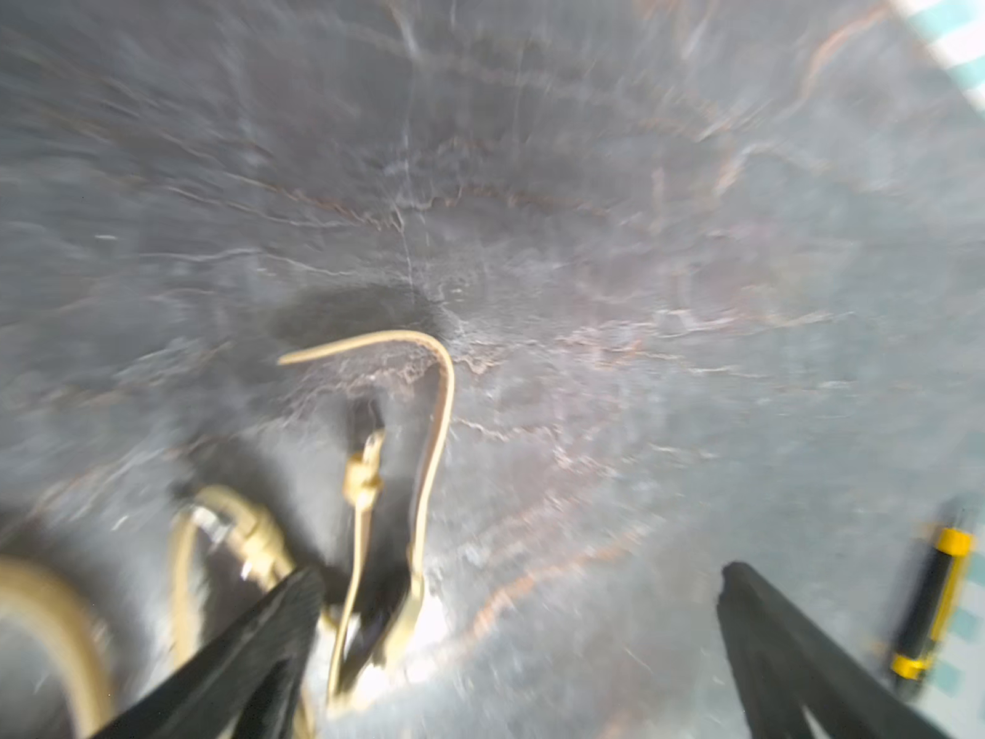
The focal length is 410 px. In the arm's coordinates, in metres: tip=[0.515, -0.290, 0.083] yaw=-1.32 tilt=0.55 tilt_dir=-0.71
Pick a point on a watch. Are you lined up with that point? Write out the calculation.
Watch: pixel (449, 397)
Going straight down, the gripper lands at: (444, 481)
Error right in the image ≈ 0.002 m
Error up in the image ≈ 0.029 m
Image right, in the arm's axes = (cos(yaw), sin(yaw)) = (cos(-1.32), sin(-1.32)) = (0.248, -0.969)
Image up, in the arm's axes = (-sin(yaw), cos(yaw)) = (0.969, 0.248)
Move = error right × image right + error up × image up = 0.002 × (0.248, -0.969) + 0.029 × (0.969, 0.248) = (0.029, 0.005) m
New position = tip + move = (0.515, -0.290) + (0.029, 0.005) = (0.544, -0.285) m
Length of the move = √(0.029² + 0.005²) = 0.029 m
Lined up (within 0.02 m)? 0.029 ≥ 0.02, so no
